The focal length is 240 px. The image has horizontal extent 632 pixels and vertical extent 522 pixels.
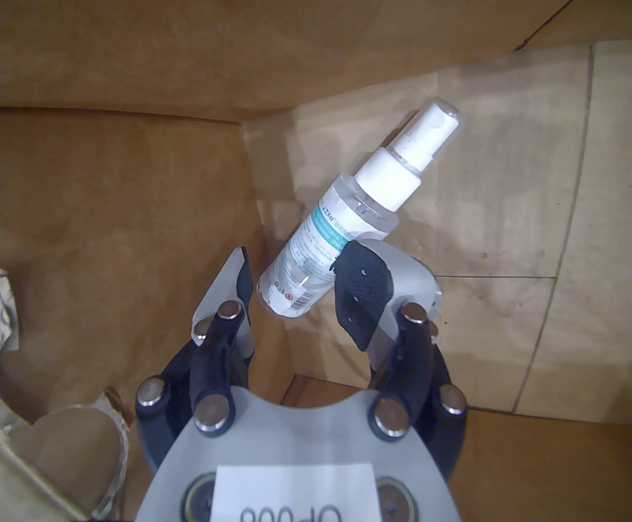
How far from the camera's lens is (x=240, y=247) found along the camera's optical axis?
0.124 m

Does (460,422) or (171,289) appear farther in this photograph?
(171,289)

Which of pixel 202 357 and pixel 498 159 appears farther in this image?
pixel 498 159

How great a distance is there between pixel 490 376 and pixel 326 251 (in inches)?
5.50

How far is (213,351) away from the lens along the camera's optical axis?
2.91 inches

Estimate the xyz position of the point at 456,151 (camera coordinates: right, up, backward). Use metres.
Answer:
(0.078, 0.053, -0.114)

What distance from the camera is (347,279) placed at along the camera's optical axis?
10.5cm

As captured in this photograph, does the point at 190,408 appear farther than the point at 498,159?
No

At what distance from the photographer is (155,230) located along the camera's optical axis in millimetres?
101

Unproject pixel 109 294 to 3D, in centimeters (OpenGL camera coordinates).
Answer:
(-7.1, -1.4, -8.6)

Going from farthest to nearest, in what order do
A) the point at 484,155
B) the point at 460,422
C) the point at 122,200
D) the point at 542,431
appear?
the point at 542,431 → the point at 484,155 → the point at 122,200 → the point at 460,422

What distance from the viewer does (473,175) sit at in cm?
11.5

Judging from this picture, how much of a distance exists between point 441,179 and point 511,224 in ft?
0.139

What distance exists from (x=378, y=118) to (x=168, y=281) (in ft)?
0.435

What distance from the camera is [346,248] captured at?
0.367ft

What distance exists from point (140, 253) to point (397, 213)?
130 millimetres

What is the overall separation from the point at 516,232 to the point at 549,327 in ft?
0.196

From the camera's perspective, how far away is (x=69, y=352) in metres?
0.074

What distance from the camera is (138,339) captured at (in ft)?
0.312

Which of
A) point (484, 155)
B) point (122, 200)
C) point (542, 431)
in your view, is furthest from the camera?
point (542, 431)

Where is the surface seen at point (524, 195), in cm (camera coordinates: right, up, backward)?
(11.0, 3.0, -10.8)

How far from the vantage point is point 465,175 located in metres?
0.117

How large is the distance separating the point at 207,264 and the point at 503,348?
182mm
